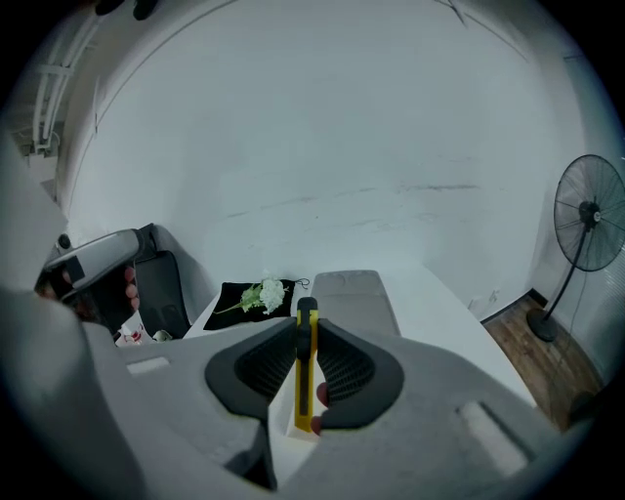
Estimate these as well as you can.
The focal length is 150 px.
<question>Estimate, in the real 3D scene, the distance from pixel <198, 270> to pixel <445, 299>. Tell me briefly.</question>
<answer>roughly 39.7in</answer>
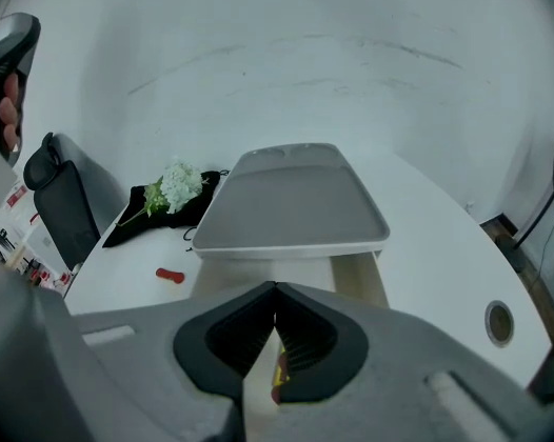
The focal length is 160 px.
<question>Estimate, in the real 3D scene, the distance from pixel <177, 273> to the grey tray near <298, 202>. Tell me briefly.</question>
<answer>roughly 8.8in</answer>
